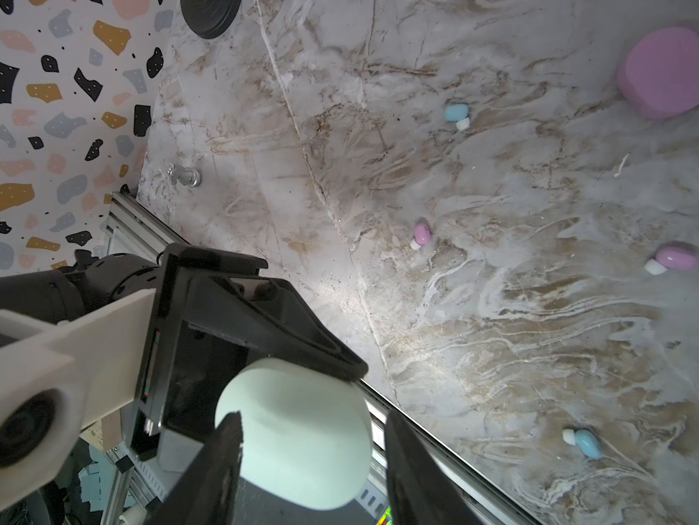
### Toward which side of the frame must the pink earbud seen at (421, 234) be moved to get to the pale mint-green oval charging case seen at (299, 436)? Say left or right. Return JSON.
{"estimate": "left"}

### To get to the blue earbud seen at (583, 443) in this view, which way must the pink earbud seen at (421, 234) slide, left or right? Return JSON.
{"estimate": "right"}

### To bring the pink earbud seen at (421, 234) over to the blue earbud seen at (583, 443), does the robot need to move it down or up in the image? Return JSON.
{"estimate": "down"}

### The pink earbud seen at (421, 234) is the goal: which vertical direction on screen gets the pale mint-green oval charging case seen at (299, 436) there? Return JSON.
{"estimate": "up"}

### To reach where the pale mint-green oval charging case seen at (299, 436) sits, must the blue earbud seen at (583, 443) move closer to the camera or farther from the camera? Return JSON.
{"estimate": "closer"}

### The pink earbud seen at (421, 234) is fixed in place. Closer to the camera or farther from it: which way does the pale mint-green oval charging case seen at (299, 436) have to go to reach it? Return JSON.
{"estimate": "farther"}

